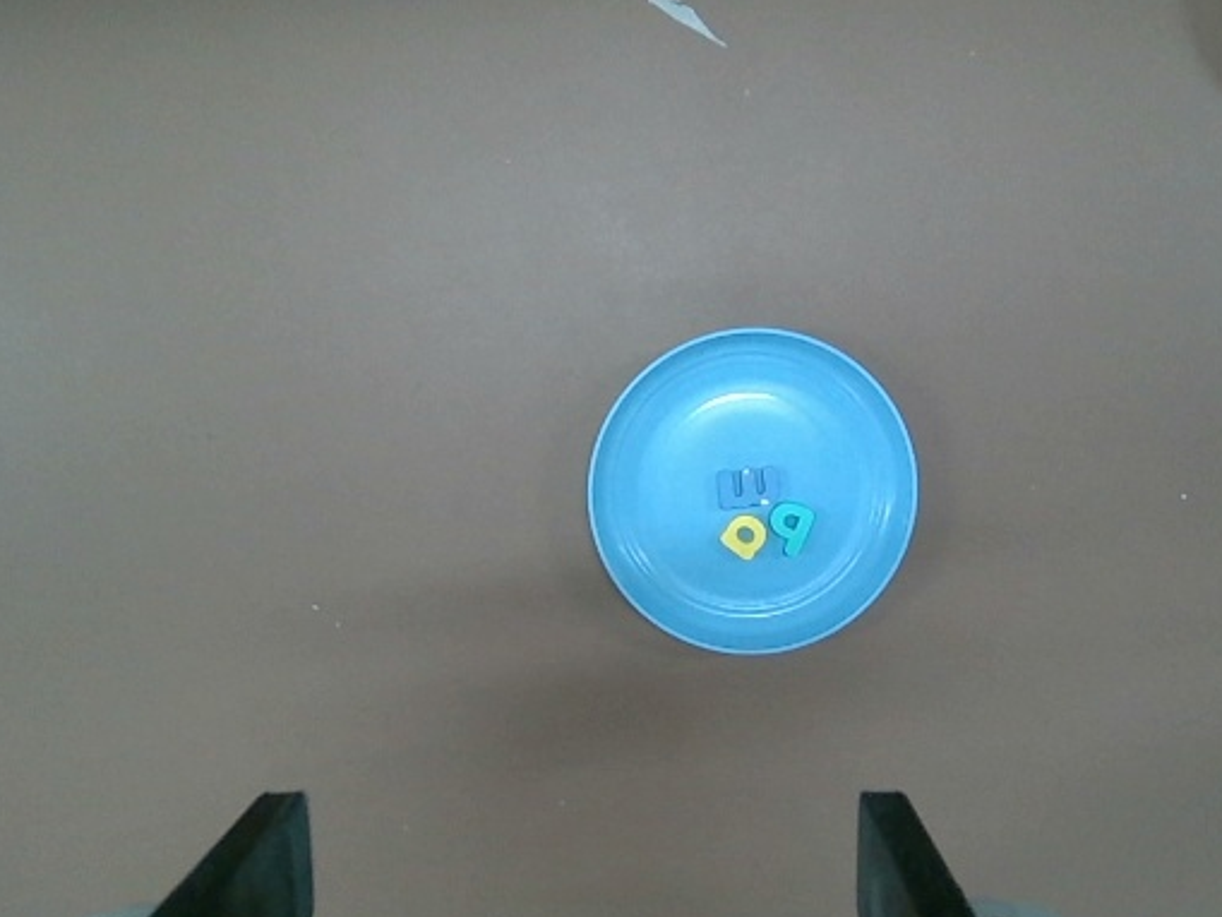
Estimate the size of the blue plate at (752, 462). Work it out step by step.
Physical size ≈ 19.5 cm
Opposite edges: (589, 490), (915, 490)
Size in the image = 915 - 589 = 326 px
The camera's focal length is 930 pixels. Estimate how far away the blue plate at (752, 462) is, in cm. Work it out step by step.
Depth = focal length × physical size / size in the image = 930 × 19.5 / 326 = 55.6 cm
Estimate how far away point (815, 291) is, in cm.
57.2
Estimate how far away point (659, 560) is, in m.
0.573
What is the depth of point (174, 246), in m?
0.568
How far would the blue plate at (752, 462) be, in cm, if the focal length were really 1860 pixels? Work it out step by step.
Depth = focal length × physical size / size in the image = 1860 × 19.5 / 326 = 111.3 cm
